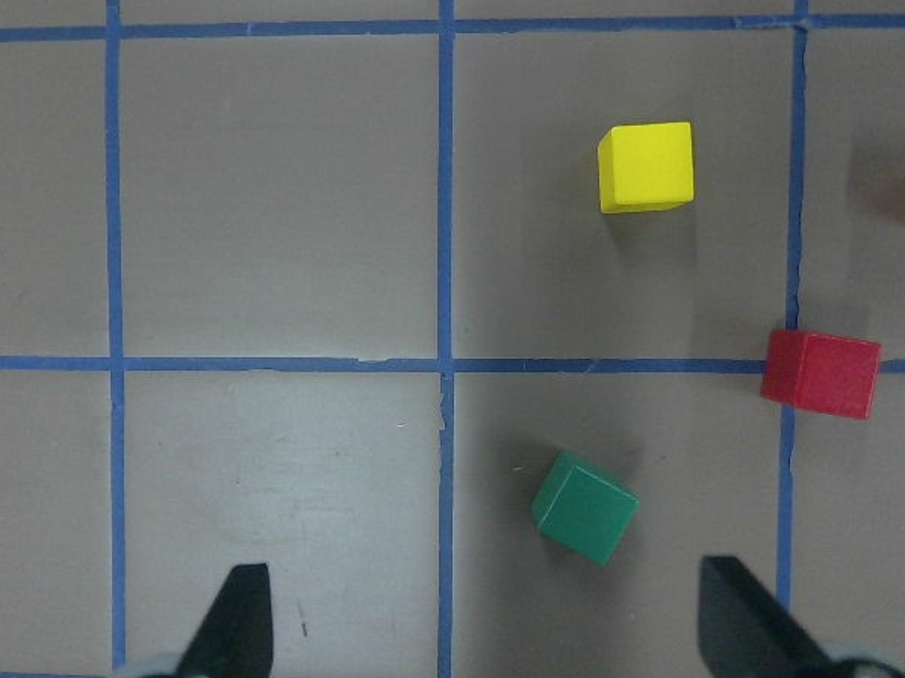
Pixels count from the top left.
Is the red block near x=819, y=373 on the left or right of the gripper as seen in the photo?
right
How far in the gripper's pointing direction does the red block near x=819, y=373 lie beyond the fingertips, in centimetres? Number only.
28.0
